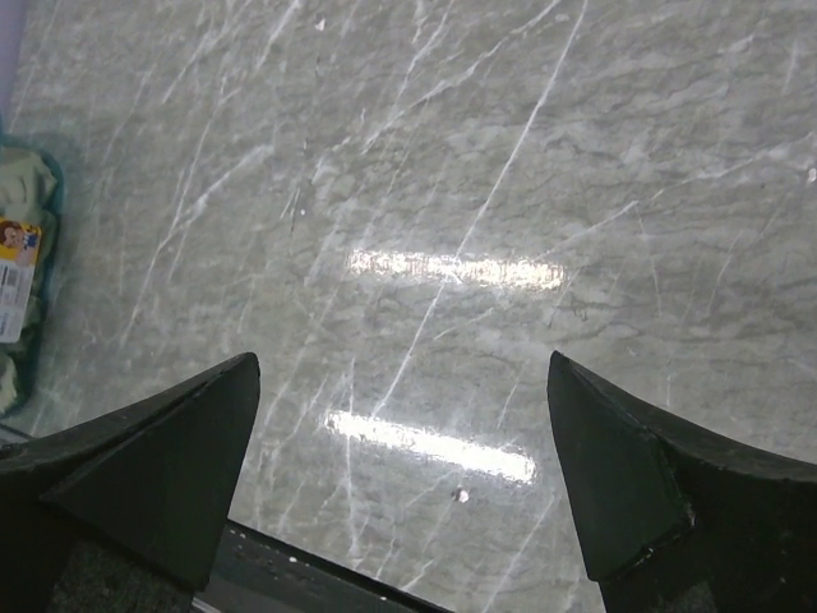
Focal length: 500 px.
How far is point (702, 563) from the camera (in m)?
0.068
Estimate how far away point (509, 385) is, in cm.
31.3
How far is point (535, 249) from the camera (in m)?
0.314
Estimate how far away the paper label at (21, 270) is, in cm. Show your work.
Actual span: about 11.7 cm
Endpoints: (21, 222), (21, 333)
Span in the image = 333 - 222 = 111 px
Distance = focal length * actual span / span in the image = 500 * 11.7 / 111 = 52.7 cm
